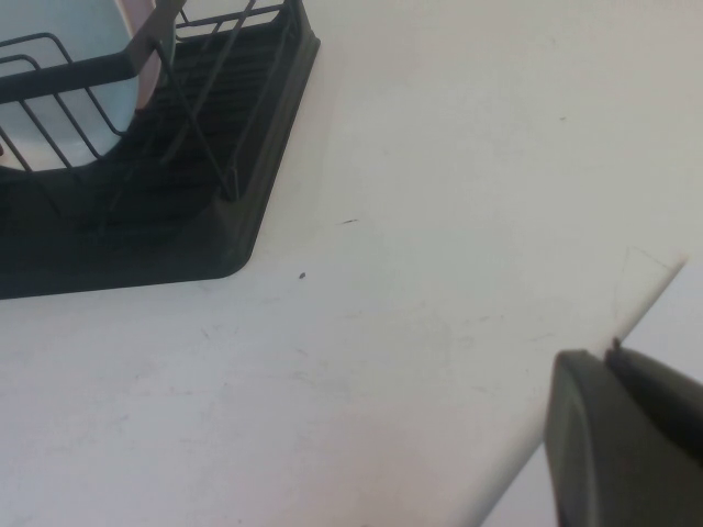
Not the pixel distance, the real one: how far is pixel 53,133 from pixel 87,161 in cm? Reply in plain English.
Somewhere around 2.6 cm.
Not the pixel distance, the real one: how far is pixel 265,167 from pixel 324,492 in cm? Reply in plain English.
Somewhere around 22.3 cm.
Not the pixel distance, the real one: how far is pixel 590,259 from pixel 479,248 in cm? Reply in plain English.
Somewhere around 5.2 cm.
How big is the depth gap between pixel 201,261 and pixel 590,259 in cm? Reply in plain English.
Depth difference is 5.0 cm.
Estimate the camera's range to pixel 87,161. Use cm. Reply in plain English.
That's 42.9 cm.
